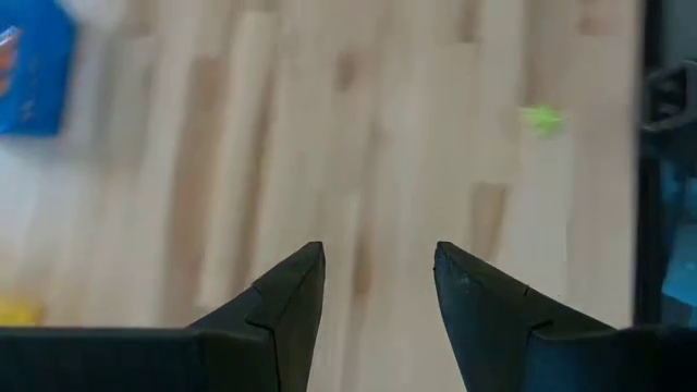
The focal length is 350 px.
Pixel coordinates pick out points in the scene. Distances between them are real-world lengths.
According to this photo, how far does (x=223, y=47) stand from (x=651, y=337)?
1.216ft

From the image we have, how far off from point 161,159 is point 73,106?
109 millimetres

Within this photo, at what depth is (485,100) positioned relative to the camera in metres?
0.310

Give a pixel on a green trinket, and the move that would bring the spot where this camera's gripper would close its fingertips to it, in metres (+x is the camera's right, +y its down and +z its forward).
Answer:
(541, 120), offset (0.156, -0.087, 0.194)

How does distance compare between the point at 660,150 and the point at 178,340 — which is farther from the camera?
the point at 660,150

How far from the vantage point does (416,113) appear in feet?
1.030

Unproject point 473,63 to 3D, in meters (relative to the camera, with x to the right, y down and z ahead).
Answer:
(0.109, -0.121, 0.314)

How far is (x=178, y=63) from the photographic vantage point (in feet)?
1.107

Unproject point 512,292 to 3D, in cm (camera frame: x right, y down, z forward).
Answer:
(3.3, 1.9, 7.3)

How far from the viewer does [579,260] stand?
290 millimetres

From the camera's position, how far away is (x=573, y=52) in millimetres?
307

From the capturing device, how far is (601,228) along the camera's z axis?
0.955ft

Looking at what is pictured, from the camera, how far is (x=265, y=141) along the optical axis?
0.323 m

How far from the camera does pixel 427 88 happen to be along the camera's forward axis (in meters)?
0.315

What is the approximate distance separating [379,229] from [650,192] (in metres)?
0.228

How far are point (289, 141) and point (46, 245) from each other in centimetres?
25.1

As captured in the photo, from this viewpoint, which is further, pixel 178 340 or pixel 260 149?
pixel 260 149
